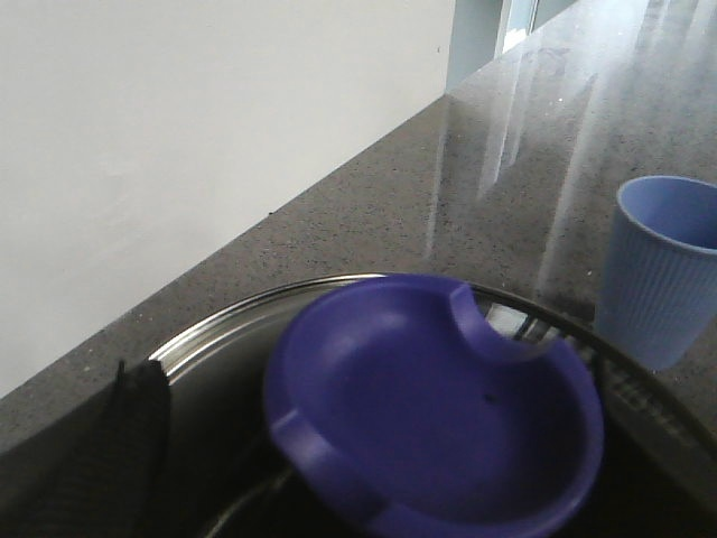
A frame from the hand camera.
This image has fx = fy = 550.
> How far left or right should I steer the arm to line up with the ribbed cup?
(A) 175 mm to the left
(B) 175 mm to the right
(B)
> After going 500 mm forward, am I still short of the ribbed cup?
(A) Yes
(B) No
(B)
